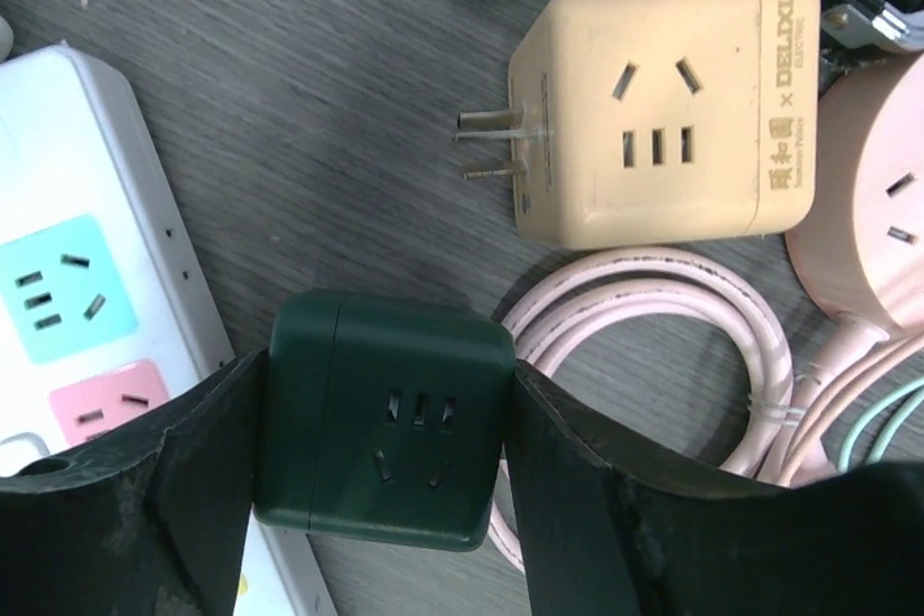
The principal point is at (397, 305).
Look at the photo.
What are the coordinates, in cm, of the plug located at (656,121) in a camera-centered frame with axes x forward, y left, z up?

(12.1, -5.6, 4.0)

